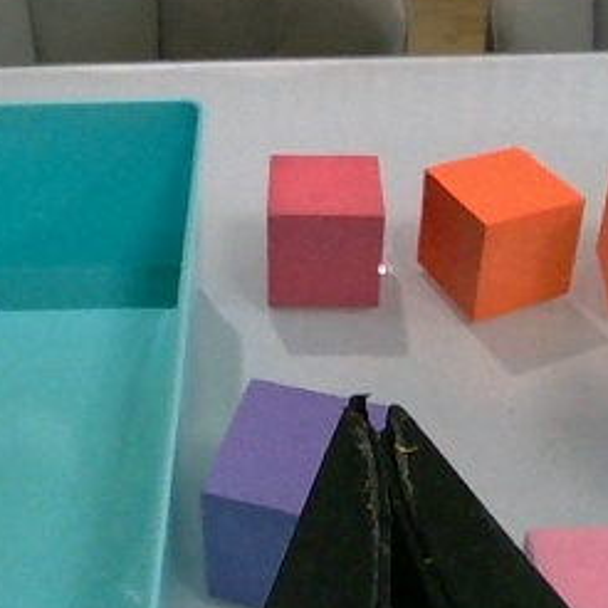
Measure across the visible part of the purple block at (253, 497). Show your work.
True size ≈ 8.3 cm
Edges: (213, 598), (297, 389)
Apparent size = √((297 − 213)² + (598 − 389)²) = 225 px
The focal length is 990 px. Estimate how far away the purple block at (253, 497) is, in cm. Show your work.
Distance from the camera = focal length × true size / apparent size = 990 × 8.3 / 225 = 36.5 cm
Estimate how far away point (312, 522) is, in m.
0.080
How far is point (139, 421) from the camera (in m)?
0.453
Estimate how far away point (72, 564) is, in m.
0.388
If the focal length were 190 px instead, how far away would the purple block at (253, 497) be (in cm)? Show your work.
Distance from the camera = focal length × true size / apparent size = 190 × 8.3 / 225 = 7.0 cm
